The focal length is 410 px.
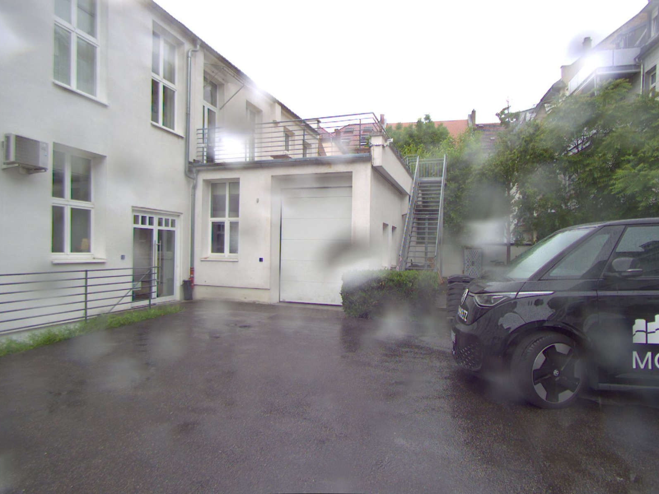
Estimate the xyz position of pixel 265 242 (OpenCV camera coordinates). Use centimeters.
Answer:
(-187, -13, 1183)

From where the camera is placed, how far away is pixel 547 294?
13.7ft

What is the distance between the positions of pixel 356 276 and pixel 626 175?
9.45 m

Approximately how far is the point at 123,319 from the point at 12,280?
228 cm

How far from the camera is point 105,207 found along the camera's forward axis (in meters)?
9.66

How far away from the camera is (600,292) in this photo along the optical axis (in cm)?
395

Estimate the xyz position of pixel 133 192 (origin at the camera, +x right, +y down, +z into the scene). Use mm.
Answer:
(-5136, -1370, 10499)

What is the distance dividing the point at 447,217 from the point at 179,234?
523 inches

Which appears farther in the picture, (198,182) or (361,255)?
(198,182)

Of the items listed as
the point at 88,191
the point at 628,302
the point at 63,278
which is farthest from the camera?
the point at 88,191

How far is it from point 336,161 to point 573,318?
8.02 metres

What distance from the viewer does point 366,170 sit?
1087cm

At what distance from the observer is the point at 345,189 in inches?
465

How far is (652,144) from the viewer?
42.6 feet

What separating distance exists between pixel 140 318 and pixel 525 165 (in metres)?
16.2

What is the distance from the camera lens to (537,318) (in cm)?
402

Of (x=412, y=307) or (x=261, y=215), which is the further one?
(x=261, y=215)

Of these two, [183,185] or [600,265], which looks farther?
[183,185]

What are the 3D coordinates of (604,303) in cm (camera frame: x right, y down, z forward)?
(265, 52, 397)

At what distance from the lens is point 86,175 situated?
9.66 m

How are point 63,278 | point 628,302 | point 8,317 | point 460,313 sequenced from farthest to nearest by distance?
point 63,278 > point 8,317 > point 460,313 > point 628,302

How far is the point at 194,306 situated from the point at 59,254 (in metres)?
4.35

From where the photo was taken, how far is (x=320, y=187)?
1204 cm
